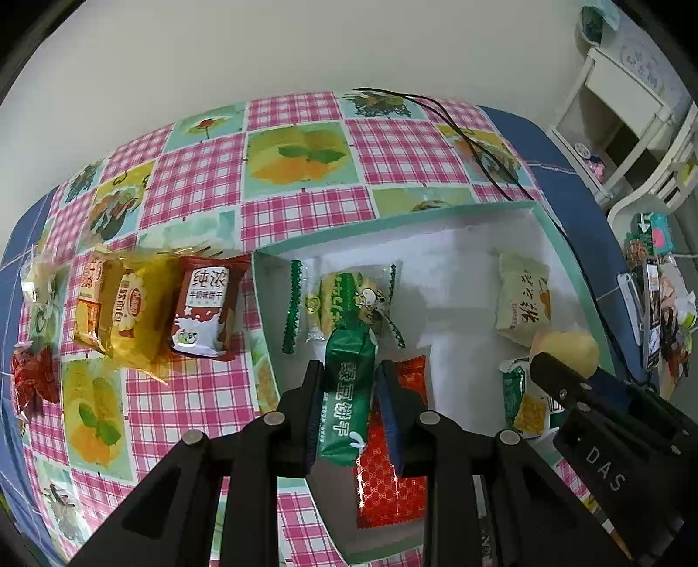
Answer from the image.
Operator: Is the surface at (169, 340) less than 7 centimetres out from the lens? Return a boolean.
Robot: False
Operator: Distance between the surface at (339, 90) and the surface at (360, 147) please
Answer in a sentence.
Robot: Measured in 3D, the distance from the surface at (339, 90) to the surface at (360, 147) is 0.153 metres.
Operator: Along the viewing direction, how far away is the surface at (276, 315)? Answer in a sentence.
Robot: The distance from the camera to the surface at (276, 315) is 0.183 metres.
